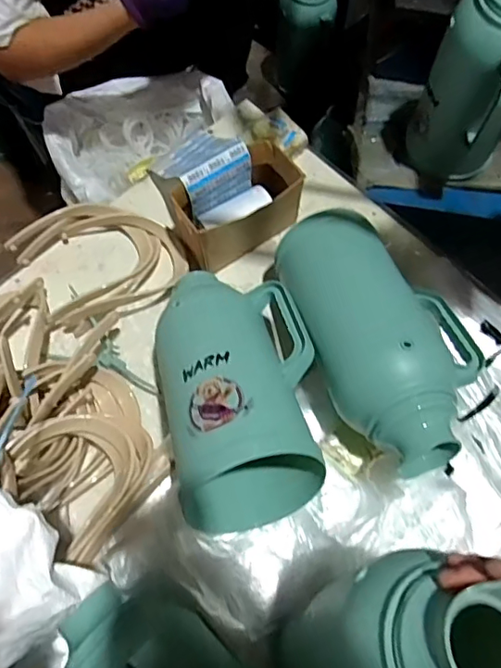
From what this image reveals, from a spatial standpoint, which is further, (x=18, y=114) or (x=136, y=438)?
(x=18, y=114)

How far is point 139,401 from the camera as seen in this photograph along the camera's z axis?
790mm

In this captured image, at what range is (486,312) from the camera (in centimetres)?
78.6

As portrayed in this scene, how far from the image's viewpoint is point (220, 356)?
613 mm

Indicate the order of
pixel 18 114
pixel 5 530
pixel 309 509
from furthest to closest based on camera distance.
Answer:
1. pixel 18 114
2. pixel 309 509
3. pixel 5 530

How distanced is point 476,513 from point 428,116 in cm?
61.2

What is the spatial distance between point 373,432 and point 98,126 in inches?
34.47

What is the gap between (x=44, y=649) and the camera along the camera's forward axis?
628 mm

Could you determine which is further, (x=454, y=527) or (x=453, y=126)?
(x=453, y=126)

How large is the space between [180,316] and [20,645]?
0.370 m

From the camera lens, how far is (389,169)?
0.941 meters

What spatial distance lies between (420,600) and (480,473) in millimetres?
362

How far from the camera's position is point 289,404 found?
0.600 metres

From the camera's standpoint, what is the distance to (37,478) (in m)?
0.702

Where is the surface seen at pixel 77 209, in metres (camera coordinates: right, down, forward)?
(-0.273, -0.198, 0.854)

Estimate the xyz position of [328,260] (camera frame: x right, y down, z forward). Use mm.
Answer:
(99, -93, 665)

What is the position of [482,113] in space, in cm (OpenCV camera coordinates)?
(34.4, -32.7, 76.1)

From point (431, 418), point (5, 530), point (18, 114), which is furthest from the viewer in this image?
point (18, 114)

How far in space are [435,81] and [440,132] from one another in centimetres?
7.6

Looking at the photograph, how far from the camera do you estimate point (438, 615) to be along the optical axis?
1.164 ft

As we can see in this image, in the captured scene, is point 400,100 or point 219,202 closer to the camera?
point 219,202

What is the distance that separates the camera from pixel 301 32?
1368 millimetres

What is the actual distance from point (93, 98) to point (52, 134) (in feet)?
0.381
